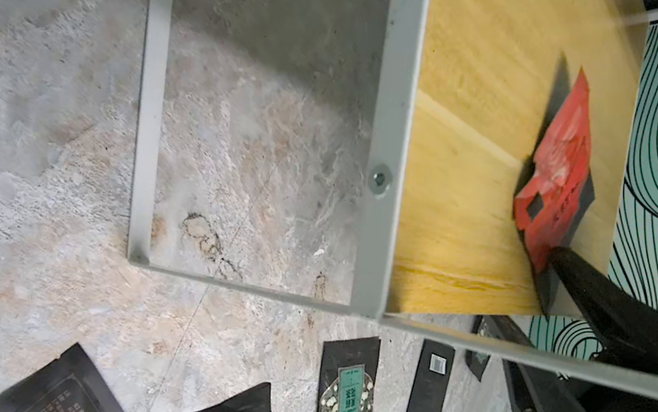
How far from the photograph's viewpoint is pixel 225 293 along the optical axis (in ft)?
0.936

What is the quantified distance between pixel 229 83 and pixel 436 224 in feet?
0.594

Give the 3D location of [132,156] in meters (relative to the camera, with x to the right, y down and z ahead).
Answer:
(-0.101, -0.022, 0.241)

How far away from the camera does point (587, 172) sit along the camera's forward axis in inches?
10.95

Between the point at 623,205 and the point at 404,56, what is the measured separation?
2.522 feet

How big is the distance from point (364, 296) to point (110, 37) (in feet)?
0.599

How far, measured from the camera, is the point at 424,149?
0.457ft

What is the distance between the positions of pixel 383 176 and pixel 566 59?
0.142 m

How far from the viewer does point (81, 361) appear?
21.7cm

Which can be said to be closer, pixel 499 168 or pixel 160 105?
pixel 499 168

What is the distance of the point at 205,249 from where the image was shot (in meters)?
0.274

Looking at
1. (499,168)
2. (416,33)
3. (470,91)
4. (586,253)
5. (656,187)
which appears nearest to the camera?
(416,33)

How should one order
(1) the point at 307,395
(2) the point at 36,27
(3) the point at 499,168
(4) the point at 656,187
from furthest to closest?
(4) the point at 656,187 → (1) the point at 307,395 → (2) the point at 36,27 → (3) the point at 499,168

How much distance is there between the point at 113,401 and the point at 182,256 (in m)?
0.082

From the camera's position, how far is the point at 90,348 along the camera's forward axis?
0.223 metres

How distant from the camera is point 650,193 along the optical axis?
0.749 meters

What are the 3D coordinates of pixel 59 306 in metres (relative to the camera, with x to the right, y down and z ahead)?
(-0.129, 0.045, 0.212)

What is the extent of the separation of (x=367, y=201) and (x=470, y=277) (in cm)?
5.9

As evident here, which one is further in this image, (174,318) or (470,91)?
(174,318)

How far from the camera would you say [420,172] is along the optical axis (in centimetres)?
13.8

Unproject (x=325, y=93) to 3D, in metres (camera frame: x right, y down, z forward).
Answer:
(-0.004, -0.072, 0.350)

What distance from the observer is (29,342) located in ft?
0.662

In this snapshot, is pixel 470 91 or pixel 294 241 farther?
pixel 294 241
